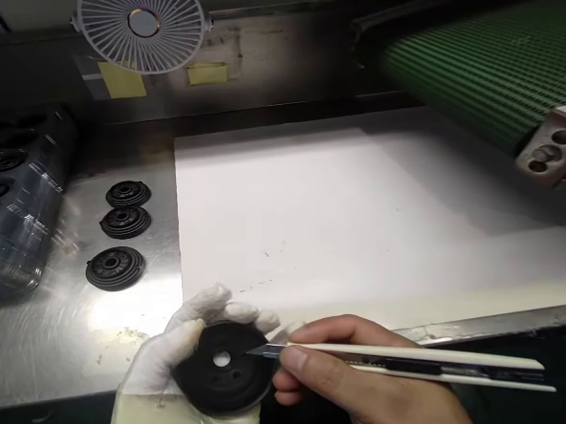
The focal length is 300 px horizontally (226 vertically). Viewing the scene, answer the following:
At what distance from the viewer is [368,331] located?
0.707 feet

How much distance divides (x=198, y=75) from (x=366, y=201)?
16.32 inches

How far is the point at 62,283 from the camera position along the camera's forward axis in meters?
0.32

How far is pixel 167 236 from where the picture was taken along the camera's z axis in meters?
0.37

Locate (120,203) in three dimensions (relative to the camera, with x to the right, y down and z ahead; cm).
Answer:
(-22.9, -1.4, 39.1)

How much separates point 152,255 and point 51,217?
0.17 metres

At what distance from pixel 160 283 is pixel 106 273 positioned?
6.0 centimetres

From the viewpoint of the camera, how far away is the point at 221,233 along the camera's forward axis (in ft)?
1.23

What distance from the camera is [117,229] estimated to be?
1.175 feet

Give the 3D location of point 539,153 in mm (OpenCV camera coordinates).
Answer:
(195, -62, 270)

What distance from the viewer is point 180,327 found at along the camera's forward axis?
7.67 inches

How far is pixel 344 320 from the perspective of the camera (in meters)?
0.22

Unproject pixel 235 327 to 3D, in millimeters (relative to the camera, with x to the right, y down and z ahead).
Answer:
(-36, 108, 228)

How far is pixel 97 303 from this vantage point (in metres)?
0.30

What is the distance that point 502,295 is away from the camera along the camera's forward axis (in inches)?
13.87

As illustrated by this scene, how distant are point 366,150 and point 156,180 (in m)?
0.35

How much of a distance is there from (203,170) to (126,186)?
0.12m

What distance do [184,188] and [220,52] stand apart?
0.33 meters
